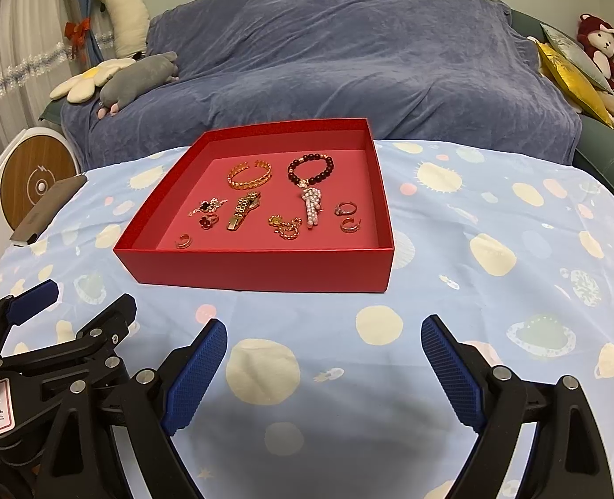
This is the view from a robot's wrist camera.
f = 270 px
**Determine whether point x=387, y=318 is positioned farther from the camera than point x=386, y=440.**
Yes.

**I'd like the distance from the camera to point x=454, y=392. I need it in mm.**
71 mm from the camera.

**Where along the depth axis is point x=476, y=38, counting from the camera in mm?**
Somewhere near 779 mm.

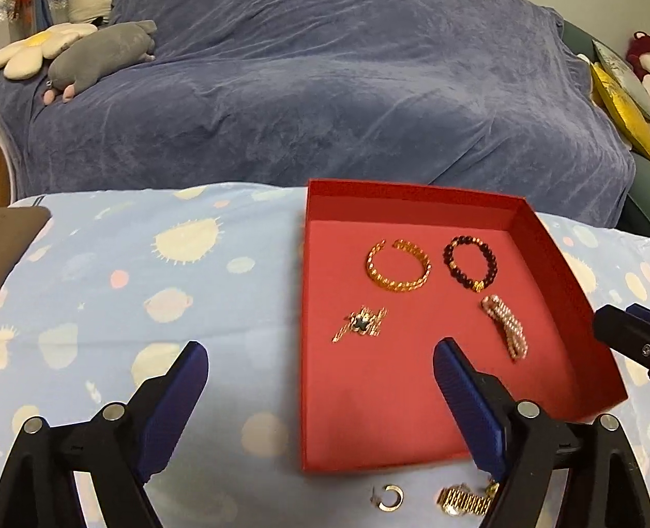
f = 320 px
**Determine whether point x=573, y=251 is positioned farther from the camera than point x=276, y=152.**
No.

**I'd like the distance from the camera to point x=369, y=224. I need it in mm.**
322 mm from the camera.

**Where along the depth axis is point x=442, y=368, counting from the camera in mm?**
Somewhere near 105 mm.

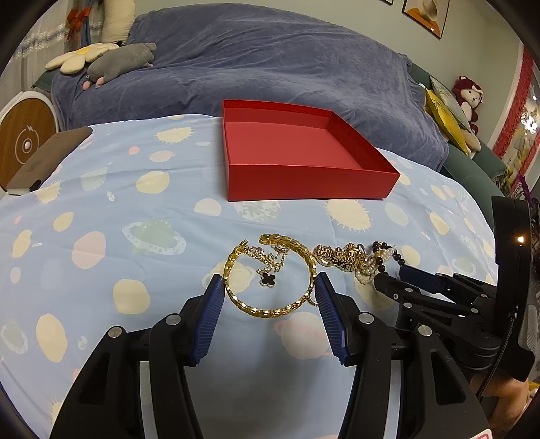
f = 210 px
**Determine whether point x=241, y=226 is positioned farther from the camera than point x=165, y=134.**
No.

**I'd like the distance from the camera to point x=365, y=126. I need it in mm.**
784 mm from the camera.

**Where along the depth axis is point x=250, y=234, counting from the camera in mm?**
Somewhere near 206 mm.

